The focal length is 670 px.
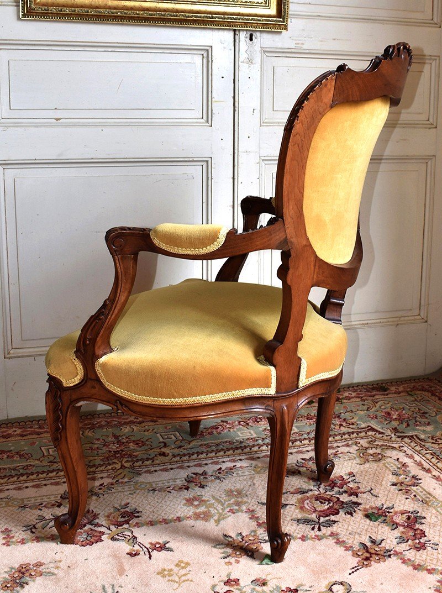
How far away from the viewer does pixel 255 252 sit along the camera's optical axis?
2.66 m

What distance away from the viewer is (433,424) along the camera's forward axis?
2518 mm

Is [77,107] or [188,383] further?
[77,107]

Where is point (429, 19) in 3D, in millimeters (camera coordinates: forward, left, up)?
(2754, -854, 1139)

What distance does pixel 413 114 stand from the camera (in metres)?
2.82

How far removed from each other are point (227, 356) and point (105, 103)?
126 cm

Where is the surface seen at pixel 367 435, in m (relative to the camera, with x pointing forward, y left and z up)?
(2.41, -0.52, -0.50)

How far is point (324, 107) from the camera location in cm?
145

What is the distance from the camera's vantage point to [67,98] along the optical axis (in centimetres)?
236

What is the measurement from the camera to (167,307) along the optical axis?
5.94ft

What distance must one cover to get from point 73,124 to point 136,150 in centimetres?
24

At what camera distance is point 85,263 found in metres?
2.52

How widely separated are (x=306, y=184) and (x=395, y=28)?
1530mm

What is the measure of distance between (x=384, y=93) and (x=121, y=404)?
38.0 inches

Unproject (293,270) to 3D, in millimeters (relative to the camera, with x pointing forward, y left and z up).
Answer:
(1543, -167, 60)

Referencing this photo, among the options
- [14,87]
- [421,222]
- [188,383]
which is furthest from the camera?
[421,222]

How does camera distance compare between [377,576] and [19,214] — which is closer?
[377,576]

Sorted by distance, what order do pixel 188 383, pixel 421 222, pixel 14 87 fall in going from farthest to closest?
1. pixel 421 222
2. pixel 14 87
3. pixel 188 383

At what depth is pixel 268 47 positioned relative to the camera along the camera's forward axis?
2.54m

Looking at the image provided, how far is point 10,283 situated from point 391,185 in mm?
1603

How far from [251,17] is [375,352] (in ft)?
4.88

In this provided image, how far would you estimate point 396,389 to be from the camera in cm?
288

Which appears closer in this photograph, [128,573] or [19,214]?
[128,573]
